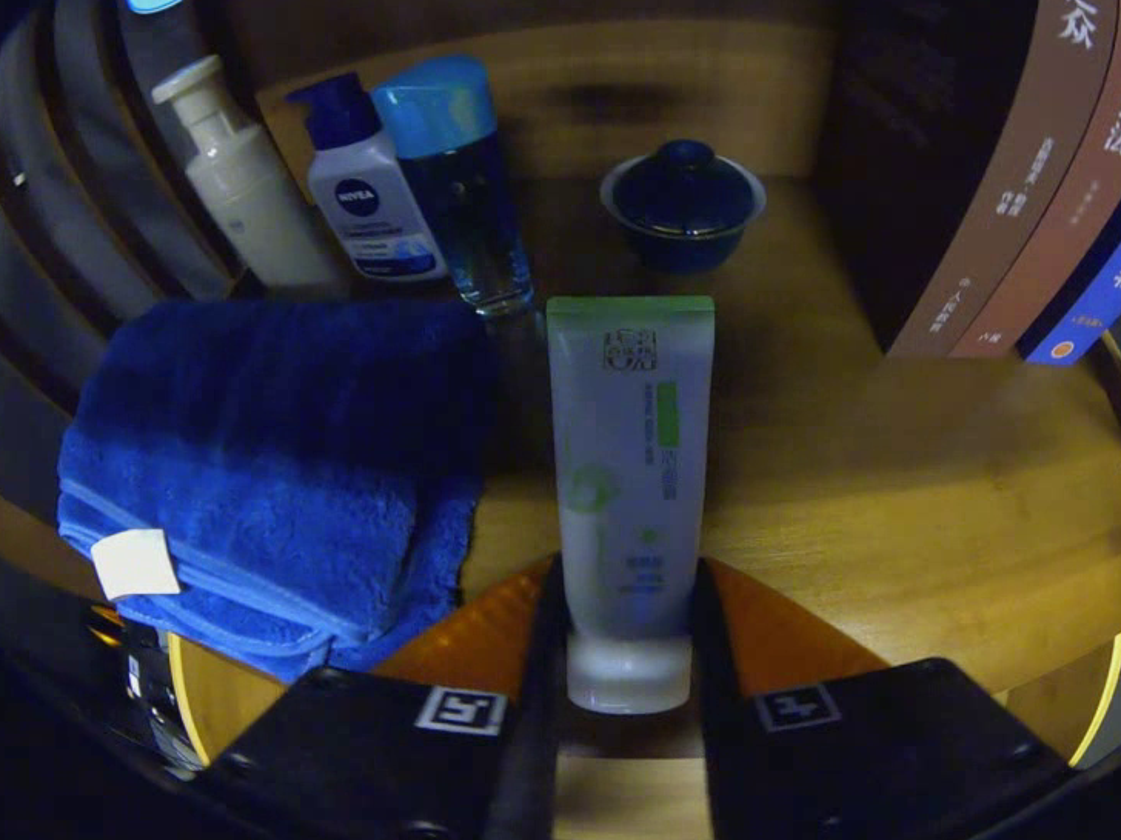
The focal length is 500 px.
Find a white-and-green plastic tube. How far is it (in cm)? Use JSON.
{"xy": [629, 480], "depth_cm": 10.7}
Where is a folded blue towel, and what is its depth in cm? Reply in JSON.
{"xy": [281, 462], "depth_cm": 12.8}
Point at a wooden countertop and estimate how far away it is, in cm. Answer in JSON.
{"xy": [915, 480], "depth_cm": 17.7}
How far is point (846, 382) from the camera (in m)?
0.209
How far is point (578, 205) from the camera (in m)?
0.291
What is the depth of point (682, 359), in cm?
10.2
